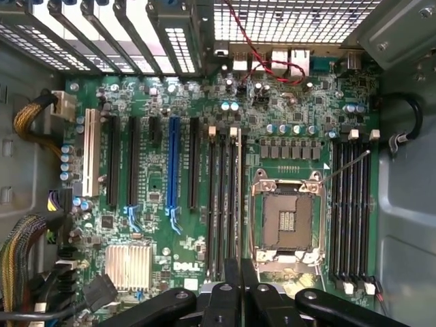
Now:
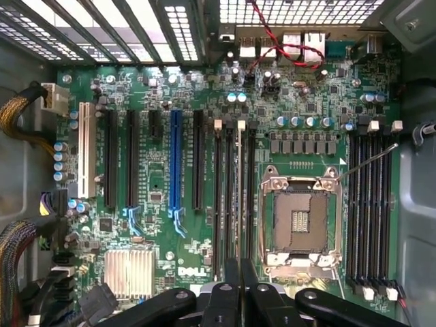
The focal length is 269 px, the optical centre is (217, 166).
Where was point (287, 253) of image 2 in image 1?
[274, 250]
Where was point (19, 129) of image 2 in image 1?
[31, 132]
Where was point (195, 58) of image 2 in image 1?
[193, 70]
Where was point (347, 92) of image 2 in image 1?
[331, 103]
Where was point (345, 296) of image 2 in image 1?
[326, 290]
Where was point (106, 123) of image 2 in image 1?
[110, 128]
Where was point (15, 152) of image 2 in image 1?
[27, 153]
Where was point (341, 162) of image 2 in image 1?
[325, 167]
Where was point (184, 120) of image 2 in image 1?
[182, 126]
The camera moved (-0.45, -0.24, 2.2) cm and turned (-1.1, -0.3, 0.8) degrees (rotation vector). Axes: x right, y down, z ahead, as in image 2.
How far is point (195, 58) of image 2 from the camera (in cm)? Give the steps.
In image 1: (193, 70)
Lens distortion: small
Corrected for the turn = (193, 70) rotated by (1.1, 0.3, -0.8) degrees = (193, 65)
Shift in y = 65 - 58 = 7 px, too small to triangulate
Depth by eye: about 23.3 cm
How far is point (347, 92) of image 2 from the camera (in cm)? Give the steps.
In image 1: (331, 103)
Lens distortion: small
Corrected for the turn = (331, 103) rotated by (1.1, 0.3, -0.8) degrees = (332, 96)
Shift in x = 332 - 347 = -15 px
Pixels from centre = 332 - 217 = 115 px
Depth = (focal length * move right - pixels from centre * move ahead) / shift = (269 * (-0.45) - 115 * 2.2) / (-15) = (-121.05 - 253) / (-15) = -374.05 / (-15) = 24.9 cm
